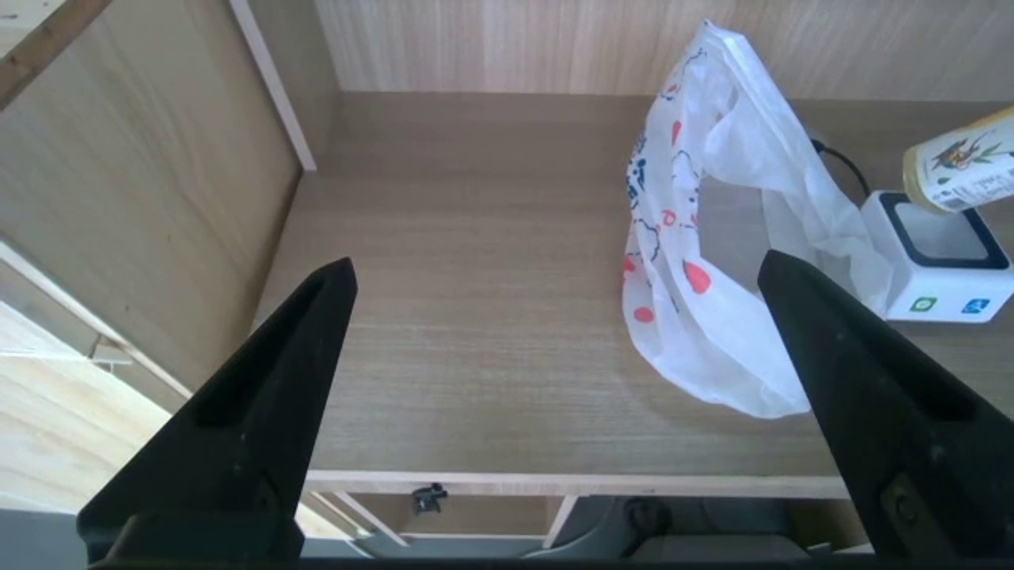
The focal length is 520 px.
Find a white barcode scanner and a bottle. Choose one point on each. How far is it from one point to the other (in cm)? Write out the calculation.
White barcode scanner: at (953, 284), depth ≈ 39.0 cm
Bottle: at (959, 167), depth ≈ 38.3 cm
Offset across the image ≈ 9.0 cm
Depth offset = 39.0 − 38.3 = 0.7 cm
Total distance = √(offset across the image² + depth offset²) = √(9.0² + 0.7²) = 9.0 cm
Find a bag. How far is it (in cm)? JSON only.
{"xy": [723, 135], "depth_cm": 49.3}
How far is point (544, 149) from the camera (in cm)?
55.3
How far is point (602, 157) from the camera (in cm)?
54.5
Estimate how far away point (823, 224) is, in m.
0.460
